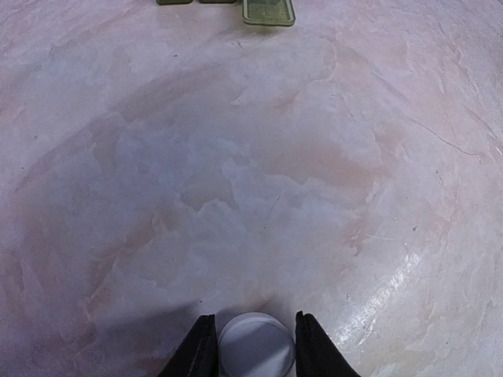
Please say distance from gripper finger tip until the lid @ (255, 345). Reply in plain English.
The separation between the fingertips and the lid @ (255, 345) measures 9 mm.
